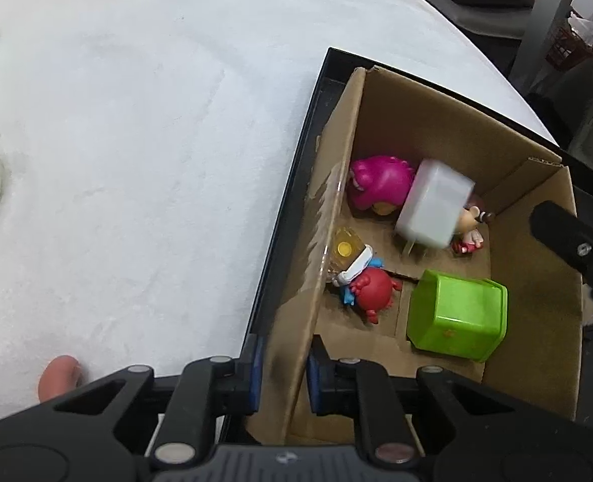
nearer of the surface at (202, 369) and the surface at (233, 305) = surface at (202, 369)
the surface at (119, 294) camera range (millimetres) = 207
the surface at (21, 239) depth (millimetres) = 203
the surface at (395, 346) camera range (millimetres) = 224
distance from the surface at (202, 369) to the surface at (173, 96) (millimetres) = 242
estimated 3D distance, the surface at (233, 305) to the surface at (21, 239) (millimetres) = 154
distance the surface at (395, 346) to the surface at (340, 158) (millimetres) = 128
